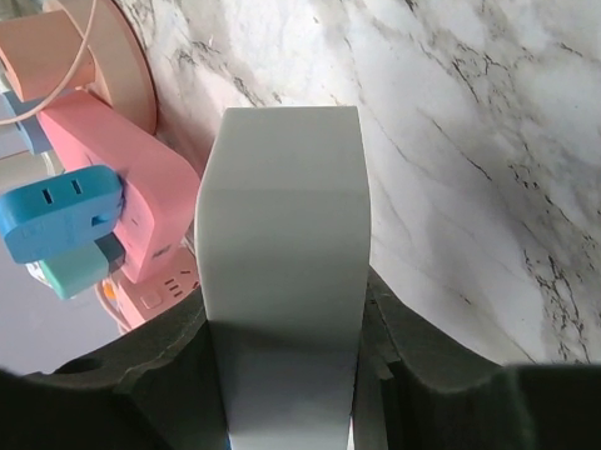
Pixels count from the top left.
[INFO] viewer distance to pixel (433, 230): 6.9 inches.
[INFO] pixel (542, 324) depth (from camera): 6.1 inches.
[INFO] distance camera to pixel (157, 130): 13.4 inches.
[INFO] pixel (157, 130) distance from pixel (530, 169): 10.5 inches.
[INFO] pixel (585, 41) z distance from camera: 4.3 inches.
